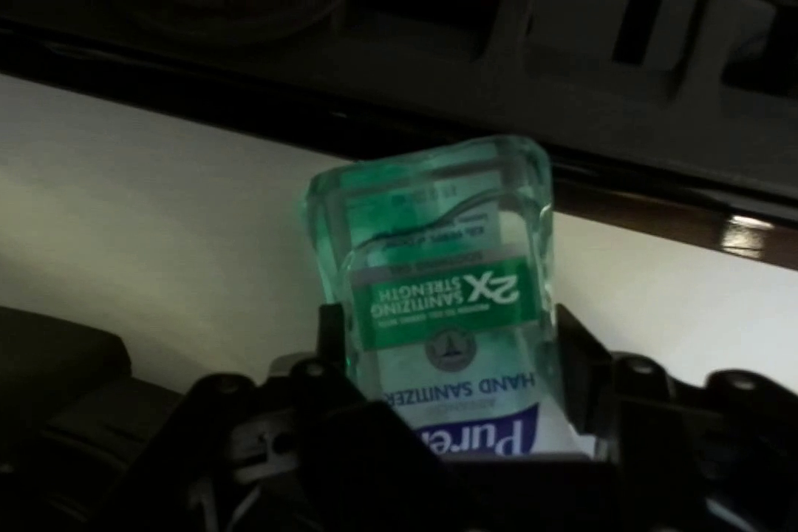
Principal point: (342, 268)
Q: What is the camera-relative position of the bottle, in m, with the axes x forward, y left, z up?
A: [0.146, -0.023, 0.013]
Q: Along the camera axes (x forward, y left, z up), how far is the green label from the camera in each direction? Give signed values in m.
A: [0.145, -0.035, -0.008]
